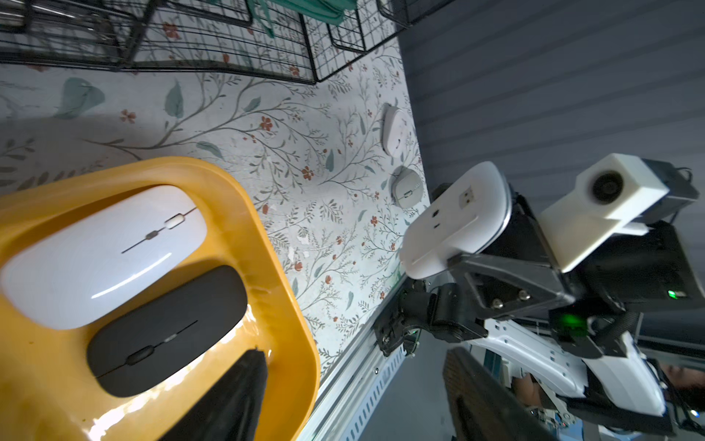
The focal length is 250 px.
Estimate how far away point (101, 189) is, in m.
0.149
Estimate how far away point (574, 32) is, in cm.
44.1
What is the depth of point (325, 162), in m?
0.354
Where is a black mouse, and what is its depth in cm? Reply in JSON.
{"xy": [168, 328], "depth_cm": 18.3}
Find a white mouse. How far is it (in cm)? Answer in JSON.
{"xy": [103, 251], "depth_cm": 16.0}
